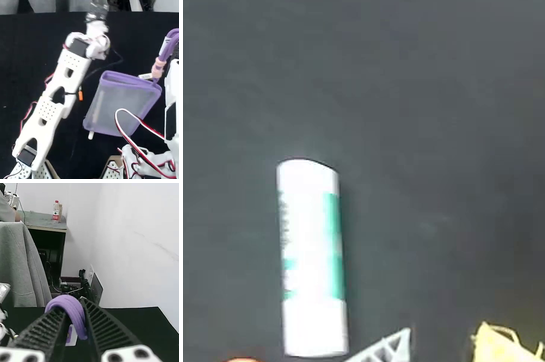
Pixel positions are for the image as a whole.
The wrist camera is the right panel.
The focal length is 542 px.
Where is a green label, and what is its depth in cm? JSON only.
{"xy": [311, 260], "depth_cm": 21.4}
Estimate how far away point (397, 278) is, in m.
0.234
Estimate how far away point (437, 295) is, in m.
0.235
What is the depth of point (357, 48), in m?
0.260
